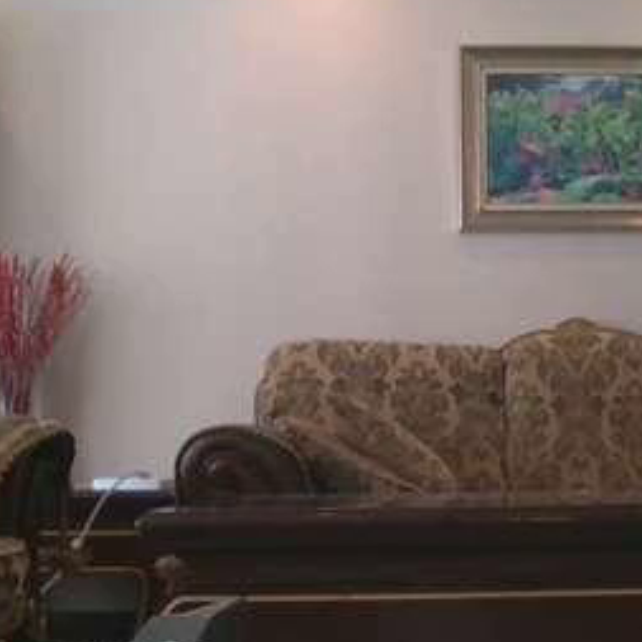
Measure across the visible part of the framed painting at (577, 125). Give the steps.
True size ~ 62.3 cm
Edge pixels: (577, 49), (577, 229)
Size in the image = 229 - 49 = 180 px
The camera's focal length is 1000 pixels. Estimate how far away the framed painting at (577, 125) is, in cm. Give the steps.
Depth = focal length * true size / size in the image = 1000 * 62.3 / 180 = 346.1 cm
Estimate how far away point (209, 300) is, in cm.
333.0
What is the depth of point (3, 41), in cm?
338.0
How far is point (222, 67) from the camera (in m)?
3.393
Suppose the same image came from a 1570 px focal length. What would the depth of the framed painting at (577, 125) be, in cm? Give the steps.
Depth = focal length * true size / size in the image = 1570 * 62.3 / 180 = 543.4 cm
